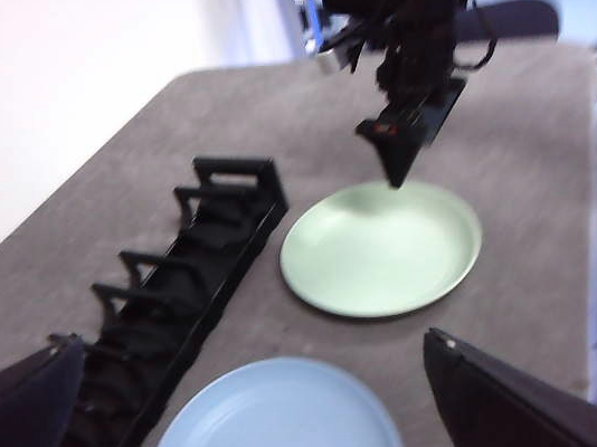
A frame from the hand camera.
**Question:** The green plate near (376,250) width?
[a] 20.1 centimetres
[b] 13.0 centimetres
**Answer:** [a]

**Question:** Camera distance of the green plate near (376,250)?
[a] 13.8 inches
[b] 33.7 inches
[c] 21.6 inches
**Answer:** [c]

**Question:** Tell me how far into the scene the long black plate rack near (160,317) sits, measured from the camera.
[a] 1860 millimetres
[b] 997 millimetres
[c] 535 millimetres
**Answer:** [c]

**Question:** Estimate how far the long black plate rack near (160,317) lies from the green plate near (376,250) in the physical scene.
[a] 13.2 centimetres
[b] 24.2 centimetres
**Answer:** [b]

